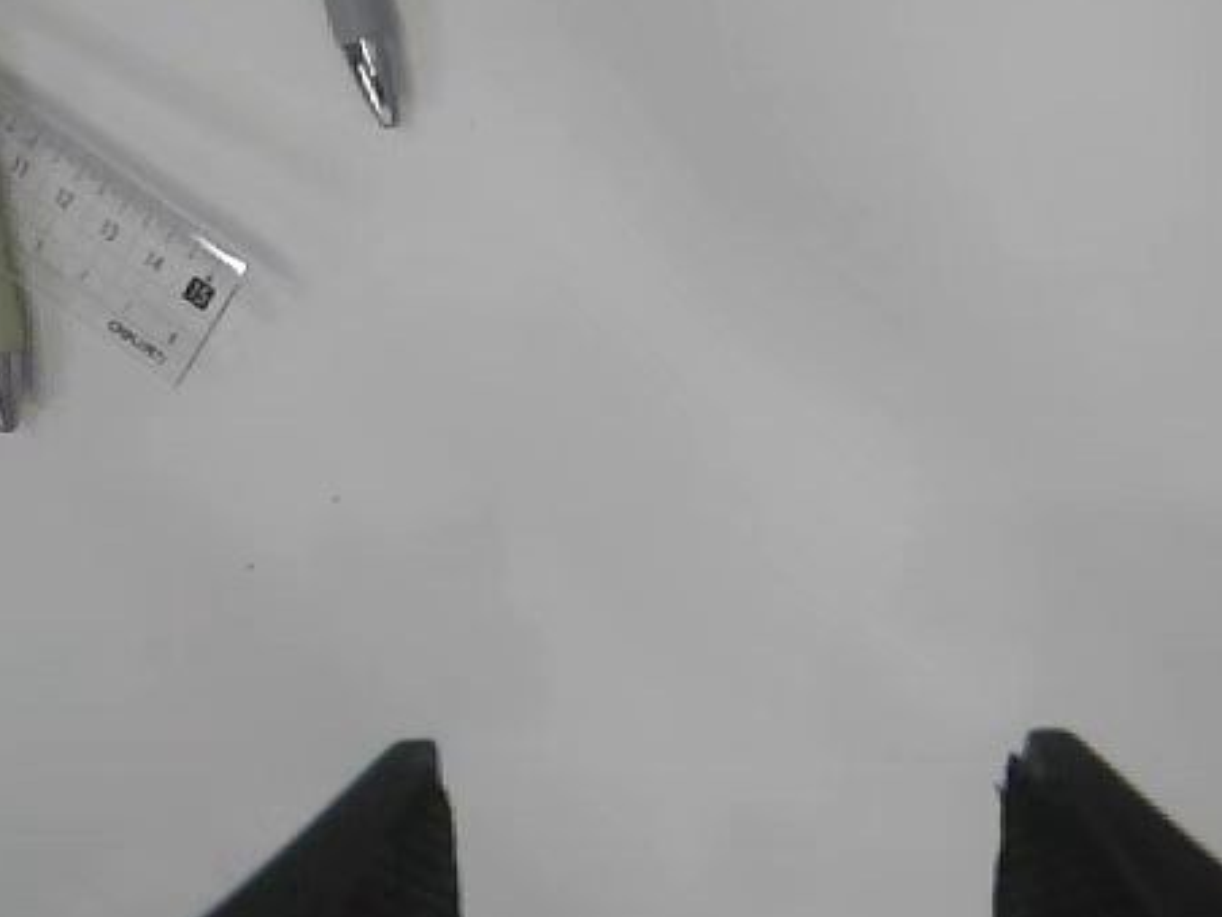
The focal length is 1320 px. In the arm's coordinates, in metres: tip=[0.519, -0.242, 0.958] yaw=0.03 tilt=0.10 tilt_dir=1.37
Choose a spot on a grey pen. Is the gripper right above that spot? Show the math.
Grey pen: at (366, 4)
Where the gripper would land: (690, 358)
Gap right in the image ≈ -0.060 m
Gap up in the image ≈ 0.069 m
Image right, in the arm's axes = (cos(yaw), sin(yaw)) = (cos(0.03), sin(0.03)) = (1.000, 0.030)
Image up, in the arm's axes = (-sin(yaw), cos(yaw)) = (-0.030, 1.000)
Move = gap right · image right + gap up · image up = -0.060 · (1.000, 0.030) + 0.069 · (-0.030, 1.000) = (-0.062, 0.067) m
New position = tip + move = (0.519, -0.242) + (-0.062, 0.067) = (0.457, -0.175) m
Distance to move = √((-0.062)² + 0.067²) = 0.091 m
Lined up (within 0.02 m)? 0.091 ≥ 0.02, so no
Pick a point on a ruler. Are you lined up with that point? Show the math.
Ruler: at (109, 250)
Where the gripper would land: (690, 358)
Gap right in the image ≈ -0.109 m
Gap up in the image ≈ 0.024 m
Image right, in the arm's axes = (cos(yaw), sin(yaw)) = (cos(0.03), sin(0.03)) = (1.000, 0.030)
Image up, in the arm's axes = (-sin(yaw), cos(yaw)) = (-0.030, 1.000)
Move = gap right · image right + gap up · image up = -0.109 · (1.000, 0.030) + 0.024 · (-0.030, 1.000) = (-0.110, 0.021) m
New position = tip + move = (0.519, -0.242) + (-0.110, 0.021) = (0.409, -0.221) m
Distance to move = √((-0.110)² + 0.021²) = 0.112 m
Lined up (within 0.02 m)? 0.112 ≥ 0.02, so no
